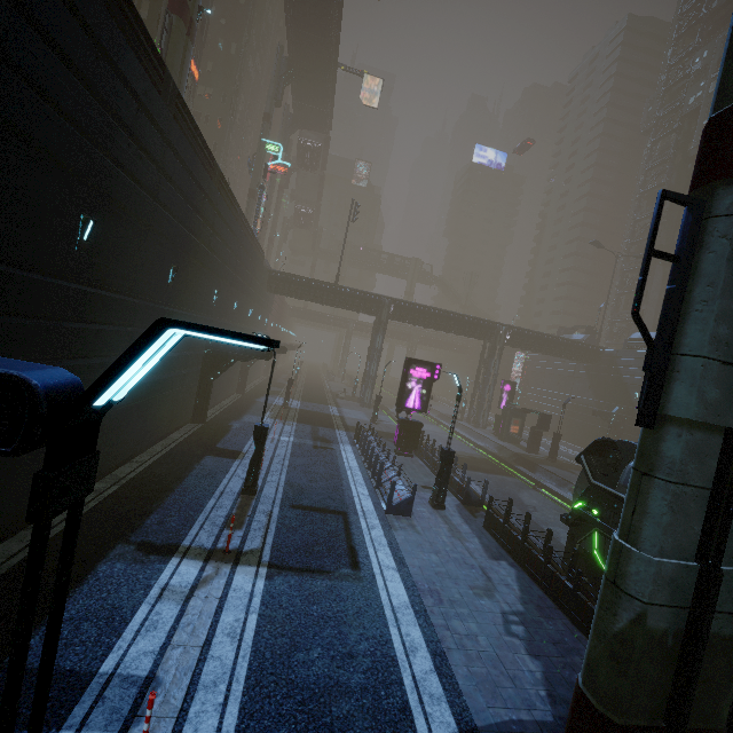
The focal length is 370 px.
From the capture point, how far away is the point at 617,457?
36.5 feet

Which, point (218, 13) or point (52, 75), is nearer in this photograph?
point (52, 75)

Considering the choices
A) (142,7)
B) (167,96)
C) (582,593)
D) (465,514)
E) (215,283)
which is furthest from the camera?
(142,7)

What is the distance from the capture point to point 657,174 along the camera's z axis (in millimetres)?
54844

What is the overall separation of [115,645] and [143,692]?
111 cm

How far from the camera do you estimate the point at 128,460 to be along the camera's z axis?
13719 millimetres

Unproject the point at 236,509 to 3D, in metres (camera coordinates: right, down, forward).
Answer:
(-4.15, 4.55, 11.70)

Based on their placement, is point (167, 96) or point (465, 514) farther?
point (465, 514)

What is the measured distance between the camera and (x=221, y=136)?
44.8 m

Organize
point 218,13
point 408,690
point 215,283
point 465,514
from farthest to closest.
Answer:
1. point 218,13
2. point 215,283
3. point 465,514
4. point 408,690

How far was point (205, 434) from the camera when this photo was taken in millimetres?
18844

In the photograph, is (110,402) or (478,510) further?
(478,510)

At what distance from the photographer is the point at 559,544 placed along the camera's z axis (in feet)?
55.4

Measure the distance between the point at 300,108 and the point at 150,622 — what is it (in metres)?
61.8

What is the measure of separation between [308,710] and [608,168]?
96764 mm

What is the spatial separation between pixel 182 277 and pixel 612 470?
17.7 meters

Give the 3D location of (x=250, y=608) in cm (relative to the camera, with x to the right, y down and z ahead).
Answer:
(-243, 506, 765)

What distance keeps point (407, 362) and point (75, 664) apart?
61.6 ft

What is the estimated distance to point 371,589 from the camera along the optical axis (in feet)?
29.9

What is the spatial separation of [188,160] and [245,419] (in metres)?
15.1

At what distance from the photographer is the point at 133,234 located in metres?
11.1

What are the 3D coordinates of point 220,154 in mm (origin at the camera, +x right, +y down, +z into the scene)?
(-17942, -26104, 45031)

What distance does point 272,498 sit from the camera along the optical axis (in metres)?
13.0
